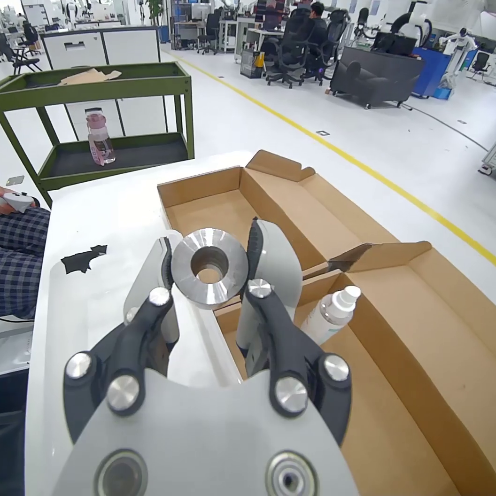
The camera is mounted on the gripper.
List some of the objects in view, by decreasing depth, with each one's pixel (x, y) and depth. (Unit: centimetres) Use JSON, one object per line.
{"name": "black office chair", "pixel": [212, 25], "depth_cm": 457.8}
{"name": "black office chair", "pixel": [31, 35], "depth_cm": 387.6}
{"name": "black office chair", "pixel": [288, 67], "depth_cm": 352.4}
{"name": "black office chair", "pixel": [323, 54], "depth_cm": 348.3}
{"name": "black office chair", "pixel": [299, 27], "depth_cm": 314.3}
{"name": "black office chair", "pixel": [360, 32], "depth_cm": 308.6}
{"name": "white cabinet", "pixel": [122, 44], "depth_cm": 148.7}
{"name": "pink water bottle", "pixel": [102, 151], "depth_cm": 103.5}
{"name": "black tape piece", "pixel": [81, 261], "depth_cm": 33.5}
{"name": "white spray bottle", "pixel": [335, 310], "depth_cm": 25.4}
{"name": "cardboard box", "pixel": [385, 452], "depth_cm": 24.3}

